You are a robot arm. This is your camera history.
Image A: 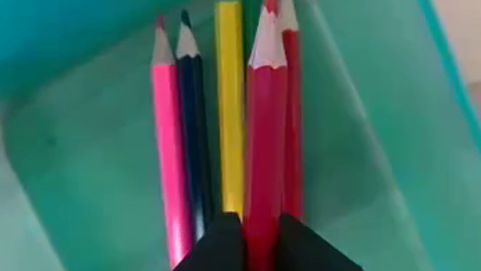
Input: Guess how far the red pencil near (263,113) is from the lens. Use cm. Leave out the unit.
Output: 8.8
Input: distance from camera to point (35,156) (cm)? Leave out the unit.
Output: 14.5
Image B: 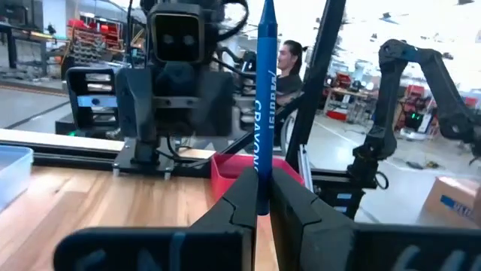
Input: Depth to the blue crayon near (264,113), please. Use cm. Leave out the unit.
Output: 9.6
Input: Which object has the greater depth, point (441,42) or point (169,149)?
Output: point (441,42)
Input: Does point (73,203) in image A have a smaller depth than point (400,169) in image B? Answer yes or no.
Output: yes
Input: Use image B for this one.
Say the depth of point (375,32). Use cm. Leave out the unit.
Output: 454.1
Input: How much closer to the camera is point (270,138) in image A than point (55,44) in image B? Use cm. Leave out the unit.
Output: 413.0
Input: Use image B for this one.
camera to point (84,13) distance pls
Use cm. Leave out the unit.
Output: 416.5
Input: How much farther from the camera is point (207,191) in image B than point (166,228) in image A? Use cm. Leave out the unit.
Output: 39.5
